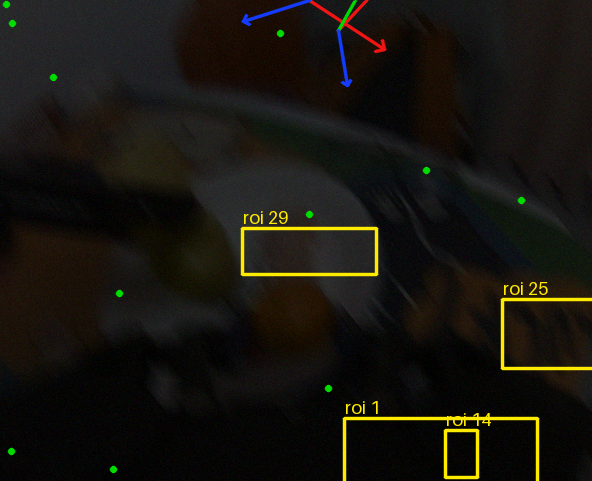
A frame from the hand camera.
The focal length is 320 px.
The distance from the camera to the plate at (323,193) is 9.5 inches.
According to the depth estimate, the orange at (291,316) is 5.0 inches from the camera.
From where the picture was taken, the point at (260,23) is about 33.4 inches away.
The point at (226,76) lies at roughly 40.0 inches from the camera.
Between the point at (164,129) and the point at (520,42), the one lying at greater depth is the point at (520,42).
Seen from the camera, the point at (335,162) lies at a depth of 12.1 inches.
